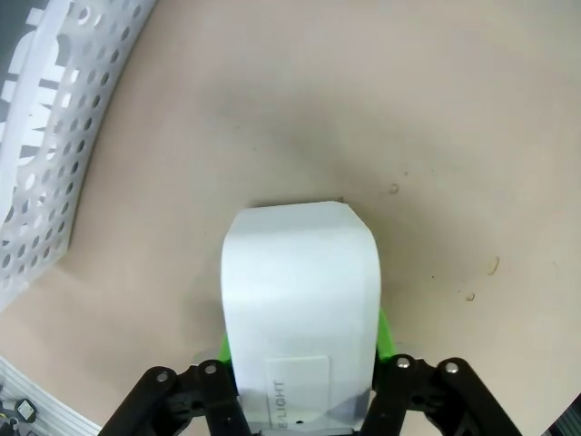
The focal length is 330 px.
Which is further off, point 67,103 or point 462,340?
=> point 462,340
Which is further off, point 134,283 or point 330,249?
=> point 134,283
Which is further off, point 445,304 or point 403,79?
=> point 445,304
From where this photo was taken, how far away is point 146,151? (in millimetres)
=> approx. 154 millimeters
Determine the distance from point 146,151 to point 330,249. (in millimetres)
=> approx. 115 millimeters
